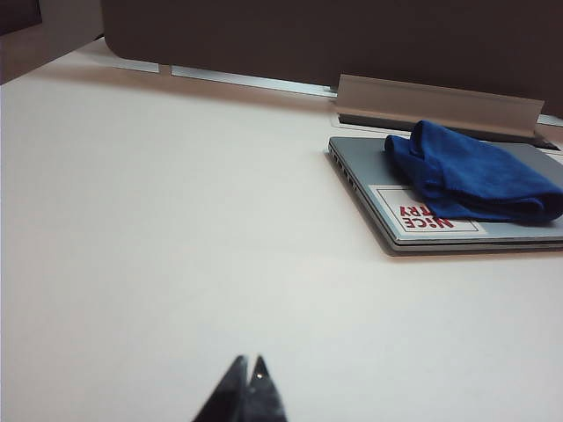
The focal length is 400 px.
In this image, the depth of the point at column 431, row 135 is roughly 49.2 centimetres.
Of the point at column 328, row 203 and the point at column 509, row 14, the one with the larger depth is the point at column 509, row 14.
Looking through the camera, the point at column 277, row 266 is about 33.8 centimetres away.
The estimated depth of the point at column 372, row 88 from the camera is 73.4 centimetres.
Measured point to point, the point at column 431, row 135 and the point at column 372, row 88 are 27.7 centimetres apart.
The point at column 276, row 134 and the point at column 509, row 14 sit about 45.3 centimetres from each other.
